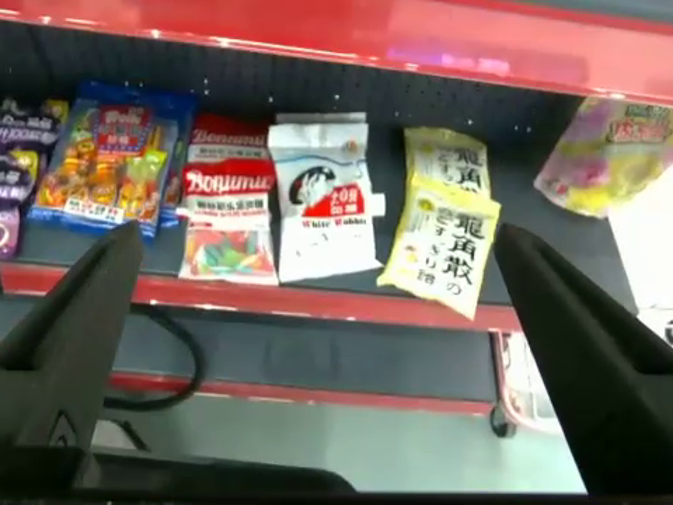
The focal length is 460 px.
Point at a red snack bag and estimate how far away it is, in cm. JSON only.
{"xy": [229, 170], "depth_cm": 62.2}
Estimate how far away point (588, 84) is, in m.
0.26
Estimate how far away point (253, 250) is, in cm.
59.7
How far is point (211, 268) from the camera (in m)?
0.59
